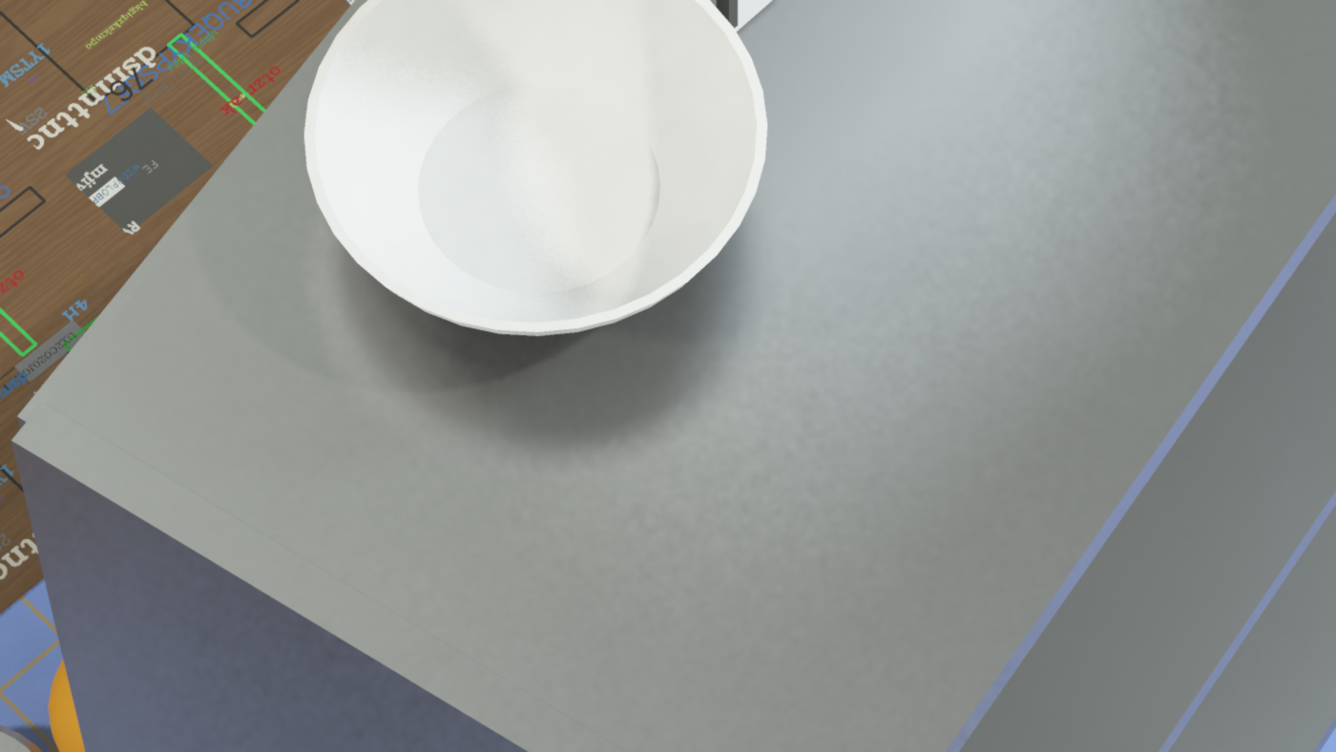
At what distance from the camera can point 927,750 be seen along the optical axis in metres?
1.553

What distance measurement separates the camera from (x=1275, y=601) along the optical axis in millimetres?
2177

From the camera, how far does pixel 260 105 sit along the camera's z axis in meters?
3.032

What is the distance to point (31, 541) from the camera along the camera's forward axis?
9.534 feet

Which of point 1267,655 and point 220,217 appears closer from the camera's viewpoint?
point 220,217

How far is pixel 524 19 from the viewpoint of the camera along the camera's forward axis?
5.415 feet

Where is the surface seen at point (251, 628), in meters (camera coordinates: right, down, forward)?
(-0.120, 0.072, 1.607)

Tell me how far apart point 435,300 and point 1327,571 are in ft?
2.213

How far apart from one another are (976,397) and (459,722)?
0.582 feet

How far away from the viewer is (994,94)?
1.656 metres

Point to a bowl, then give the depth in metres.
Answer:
(535, 154), 1.642 metres

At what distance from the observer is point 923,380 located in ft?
5.280

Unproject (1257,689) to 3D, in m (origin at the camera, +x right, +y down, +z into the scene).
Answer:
(0.227, 0.121, 2.159)

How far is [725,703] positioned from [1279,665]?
0.642m

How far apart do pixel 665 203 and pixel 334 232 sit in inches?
4.05

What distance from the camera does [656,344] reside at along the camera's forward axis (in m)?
1.616

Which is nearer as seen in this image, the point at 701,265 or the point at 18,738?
the point at 701,265
